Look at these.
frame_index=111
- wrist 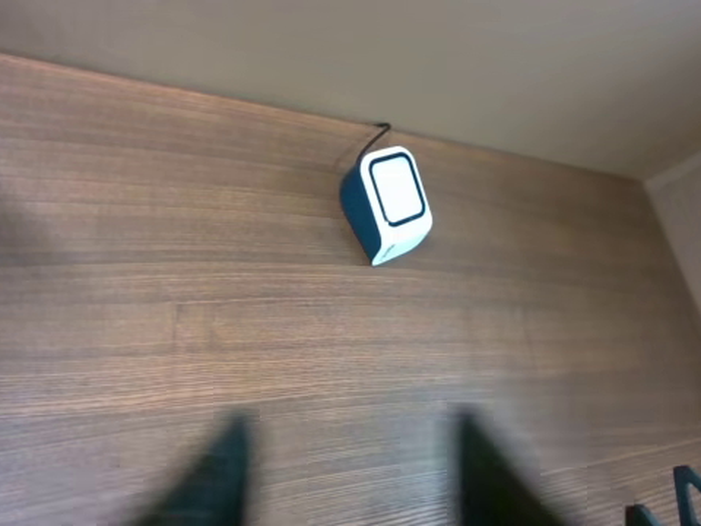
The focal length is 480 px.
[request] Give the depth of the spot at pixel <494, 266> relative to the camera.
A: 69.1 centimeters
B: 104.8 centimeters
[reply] A
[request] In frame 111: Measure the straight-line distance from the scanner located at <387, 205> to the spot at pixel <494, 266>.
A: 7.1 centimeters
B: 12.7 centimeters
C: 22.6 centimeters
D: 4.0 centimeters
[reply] C
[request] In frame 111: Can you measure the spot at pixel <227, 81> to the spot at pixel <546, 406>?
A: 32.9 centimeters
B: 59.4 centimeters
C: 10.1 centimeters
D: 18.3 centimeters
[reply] B
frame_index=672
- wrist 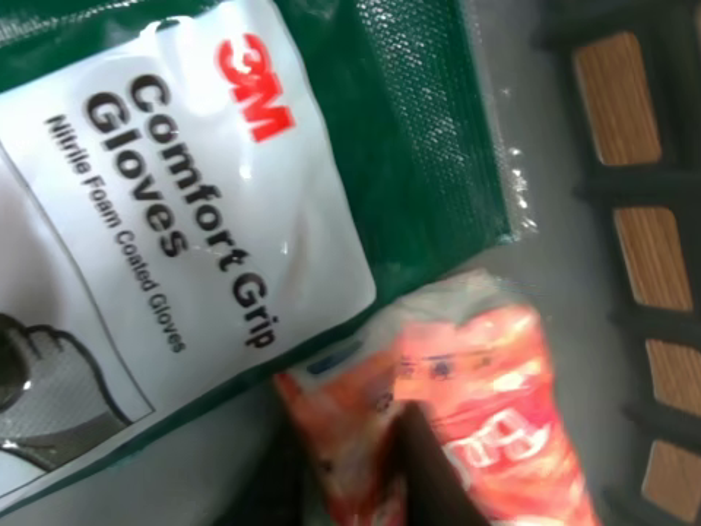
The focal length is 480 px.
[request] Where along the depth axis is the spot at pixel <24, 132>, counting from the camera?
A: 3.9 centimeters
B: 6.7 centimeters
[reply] B
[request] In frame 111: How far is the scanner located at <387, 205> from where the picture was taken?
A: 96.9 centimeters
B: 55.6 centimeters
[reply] B
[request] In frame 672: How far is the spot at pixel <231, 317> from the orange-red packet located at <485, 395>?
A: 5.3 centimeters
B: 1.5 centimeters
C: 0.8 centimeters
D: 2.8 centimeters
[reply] A
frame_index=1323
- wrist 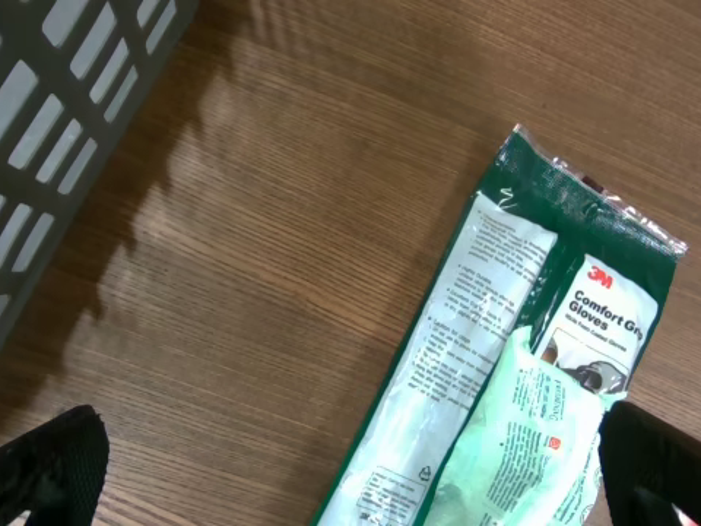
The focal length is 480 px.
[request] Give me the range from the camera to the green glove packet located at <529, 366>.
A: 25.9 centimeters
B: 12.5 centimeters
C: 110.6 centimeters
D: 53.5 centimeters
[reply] A
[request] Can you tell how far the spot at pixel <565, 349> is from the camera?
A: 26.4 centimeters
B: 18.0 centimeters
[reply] A
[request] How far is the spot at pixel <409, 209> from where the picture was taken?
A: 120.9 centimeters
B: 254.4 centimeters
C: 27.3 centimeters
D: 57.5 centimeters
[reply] C
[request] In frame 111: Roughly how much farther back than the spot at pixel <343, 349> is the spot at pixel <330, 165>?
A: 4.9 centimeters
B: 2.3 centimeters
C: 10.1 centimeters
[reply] C
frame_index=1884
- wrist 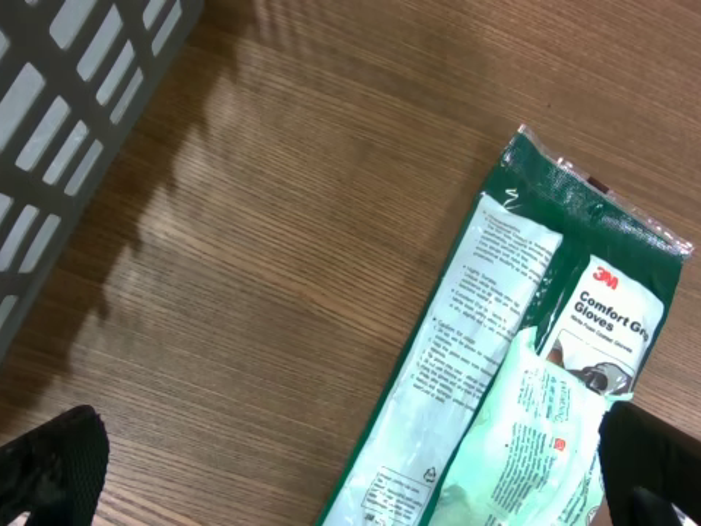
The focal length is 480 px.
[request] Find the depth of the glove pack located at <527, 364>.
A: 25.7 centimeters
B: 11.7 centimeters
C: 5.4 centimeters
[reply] A
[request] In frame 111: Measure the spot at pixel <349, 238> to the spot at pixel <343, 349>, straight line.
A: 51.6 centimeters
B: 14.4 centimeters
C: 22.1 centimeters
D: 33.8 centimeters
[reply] B
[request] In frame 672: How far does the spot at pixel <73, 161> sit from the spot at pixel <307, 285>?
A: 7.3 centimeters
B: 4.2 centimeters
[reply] B
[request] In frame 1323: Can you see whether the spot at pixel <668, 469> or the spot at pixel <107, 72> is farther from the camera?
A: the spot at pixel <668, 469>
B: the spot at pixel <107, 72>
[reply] B
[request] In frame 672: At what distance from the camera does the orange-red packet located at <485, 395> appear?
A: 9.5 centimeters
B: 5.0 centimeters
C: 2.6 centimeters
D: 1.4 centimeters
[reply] A
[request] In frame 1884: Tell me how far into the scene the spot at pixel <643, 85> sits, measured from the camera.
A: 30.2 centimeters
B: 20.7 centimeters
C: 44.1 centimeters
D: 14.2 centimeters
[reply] A
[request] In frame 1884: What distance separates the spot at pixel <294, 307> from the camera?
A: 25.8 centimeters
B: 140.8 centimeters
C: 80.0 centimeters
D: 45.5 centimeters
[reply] A
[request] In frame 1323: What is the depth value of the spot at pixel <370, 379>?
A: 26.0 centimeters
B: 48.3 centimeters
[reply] A
